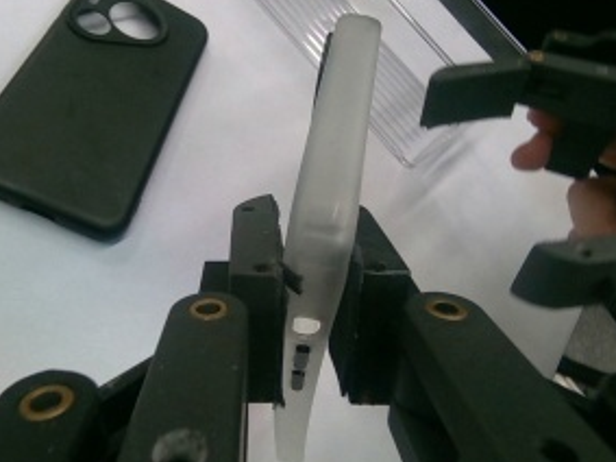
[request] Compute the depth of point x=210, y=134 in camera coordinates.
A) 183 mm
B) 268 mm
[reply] B
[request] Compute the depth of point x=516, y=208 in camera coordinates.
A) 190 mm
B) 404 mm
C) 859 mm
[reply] B
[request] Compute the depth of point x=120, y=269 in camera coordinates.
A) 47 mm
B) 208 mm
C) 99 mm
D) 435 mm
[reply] B
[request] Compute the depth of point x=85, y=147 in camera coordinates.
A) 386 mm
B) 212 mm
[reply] B
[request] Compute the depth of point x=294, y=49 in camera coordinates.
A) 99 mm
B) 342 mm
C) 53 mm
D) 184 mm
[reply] B
